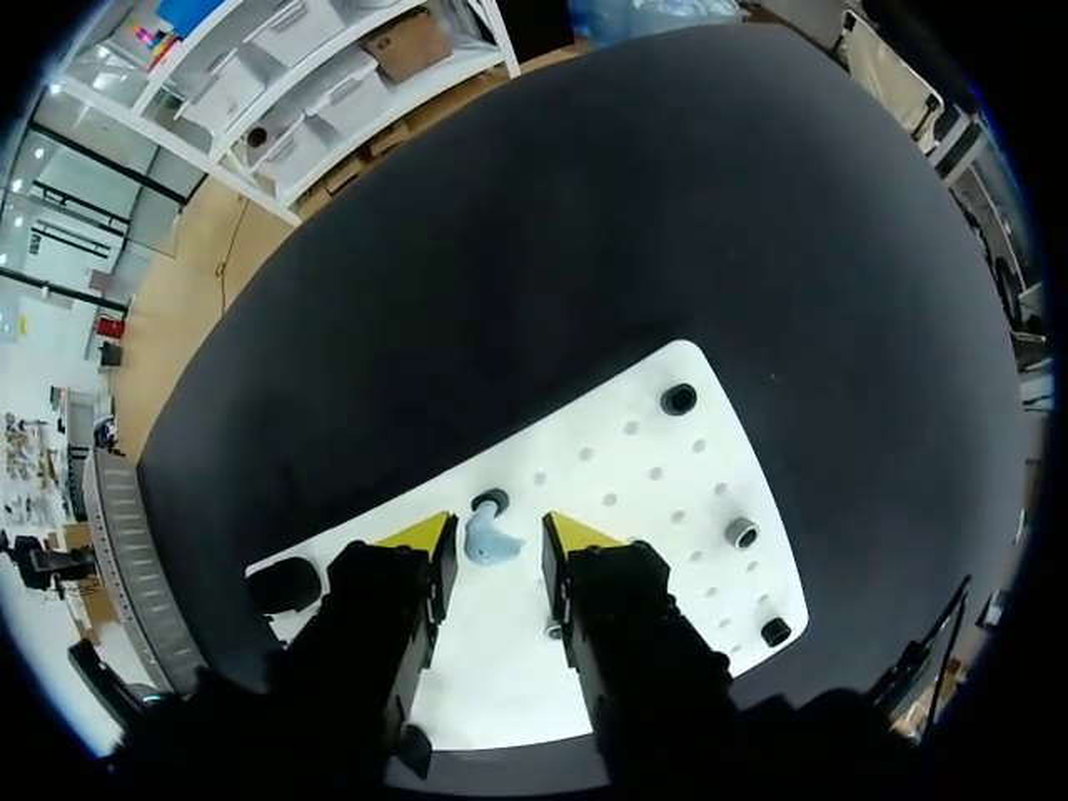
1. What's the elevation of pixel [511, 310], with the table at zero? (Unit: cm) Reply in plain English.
It's 0.0 cm up.
